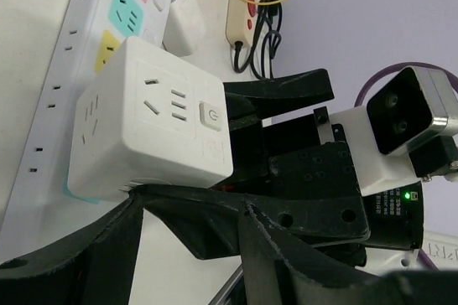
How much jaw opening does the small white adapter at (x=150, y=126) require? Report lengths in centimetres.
Around 8.0 cm.
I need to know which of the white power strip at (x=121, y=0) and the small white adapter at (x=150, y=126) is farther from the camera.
The white power strip.
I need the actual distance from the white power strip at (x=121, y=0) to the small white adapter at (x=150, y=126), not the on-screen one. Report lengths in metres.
Around 0.157 m.
